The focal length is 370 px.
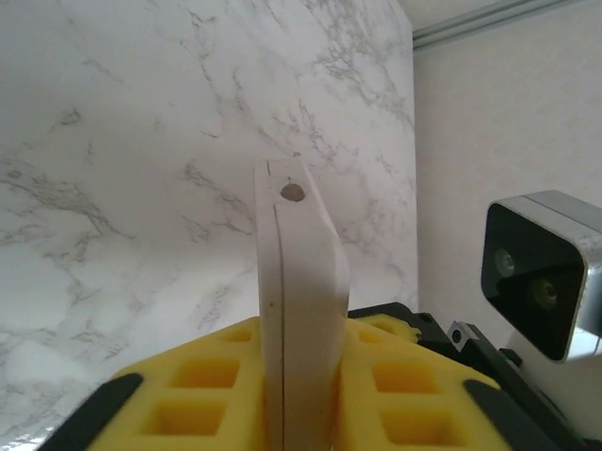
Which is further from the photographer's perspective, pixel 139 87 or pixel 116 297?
pixel 139 87

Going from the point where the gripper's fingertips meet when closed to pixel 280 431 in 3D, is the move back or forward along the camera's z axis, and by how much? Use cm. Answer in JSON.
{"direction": "back", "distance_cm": 2.5}

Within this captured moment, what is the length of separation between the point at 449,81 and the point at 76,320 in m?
0.824

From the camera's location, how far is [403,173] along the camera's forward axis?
681 mm

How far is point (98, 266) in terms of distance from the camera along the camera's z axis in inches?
8.51

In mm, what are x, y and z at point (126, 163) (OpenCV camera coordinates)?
(-111, -39, 235)

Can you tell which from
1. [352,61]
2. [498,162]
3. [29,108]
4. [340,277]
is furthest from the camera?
[498,162]

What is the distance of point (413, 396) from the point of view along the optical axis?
0.059m

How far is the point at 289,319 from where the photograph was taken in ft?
0.200

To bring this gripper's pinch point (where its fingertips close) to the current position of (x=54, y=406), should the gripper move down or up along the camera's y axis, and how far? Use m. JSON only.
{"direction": "down", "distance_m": 0.067}

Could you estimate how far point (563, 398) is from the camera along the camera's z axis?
133mm

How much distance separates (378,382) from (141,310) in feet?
0.679

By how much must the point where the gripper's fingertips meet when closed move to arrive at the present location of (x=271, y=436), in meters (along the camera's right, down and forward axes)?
(-0.006, 0.011, -0.025)

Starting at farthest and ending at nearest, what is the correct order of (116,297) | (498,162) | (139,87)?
(498,162) → (139,87) → (116,297)

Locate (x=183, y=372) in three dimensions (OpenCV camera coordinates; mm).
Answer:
(-21, 27, 68)

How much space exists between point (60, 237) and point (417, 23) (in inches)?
32.35

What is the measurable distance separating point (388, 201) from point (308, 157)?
0.778ft

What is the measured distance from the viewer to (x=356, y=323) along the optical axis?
88mm

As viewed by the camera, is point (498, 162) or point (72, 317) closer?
point (72, 317)

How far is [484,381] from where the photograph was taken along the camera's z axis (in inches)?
2.50

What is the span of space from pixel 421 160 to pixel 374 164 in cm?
28.1

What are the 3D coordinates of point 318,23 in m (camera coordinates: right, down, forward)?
(0.023, -0.246, 0.448)

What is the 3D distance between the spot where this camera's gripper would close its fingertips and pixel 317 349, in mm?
33

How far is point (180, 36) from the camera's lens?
0.274 m

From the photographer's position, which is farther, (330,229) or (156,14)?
(156,14)

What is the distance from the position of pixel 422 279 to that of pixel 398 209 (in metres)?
0.202

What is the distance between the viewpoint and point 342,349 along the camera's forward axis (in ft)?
0.223
